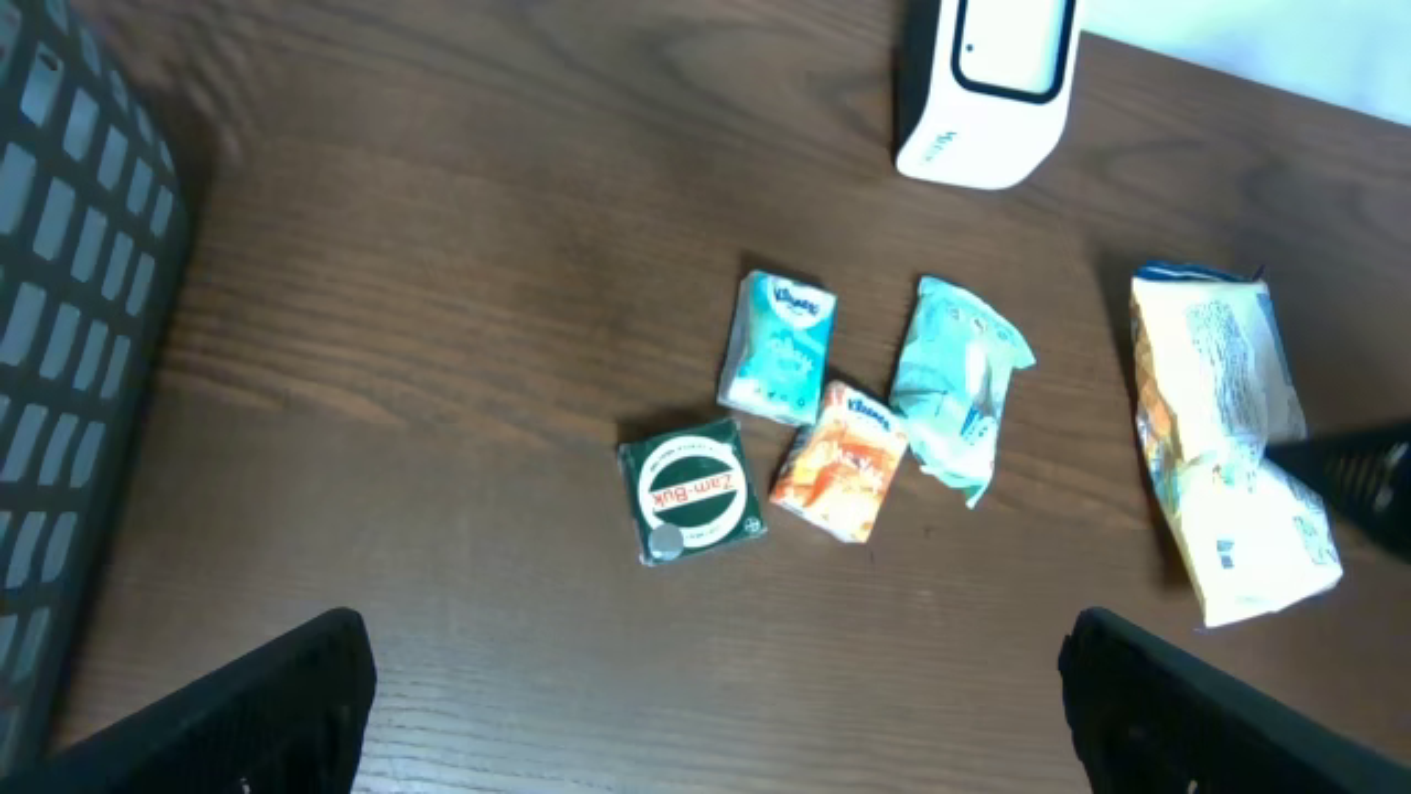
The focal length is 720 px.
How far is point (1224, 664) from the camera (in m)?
0.44
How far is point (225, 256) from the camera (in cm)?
35.7
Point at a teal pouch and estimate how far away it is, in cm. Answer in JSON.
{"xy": [962, 380], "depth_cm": 39.2}
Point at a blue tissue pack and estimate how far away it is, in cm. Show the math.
Location: (777, 345)
Opposite edges: (763, 417), (793, 279)
Size in the image = √((793 − 763)² + (417 − 279)²) = 141 px
True size ≈ 7.7 cm
Distance from the camera = focal length × true size ÷ size in the image = 720 × 7.7 ÷ 141 = 39.3 cm
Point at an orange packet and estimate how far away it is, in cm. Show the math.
Location: (841, 462)
Opposite edges: (813, 523), (880, 404)
Size in the image = √((880 − 813)² + (523 − 404)²) = 137 px
True size ≈ 7.4 cm
Distance from the camera = focal length × true size ÷ size in the image = 720 × 7.4 ÷ 137 = 38.9 cm
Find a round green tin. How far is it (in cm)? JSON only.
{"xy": [693, 490], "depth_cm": 36.2}
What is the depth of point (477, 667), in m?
0.35
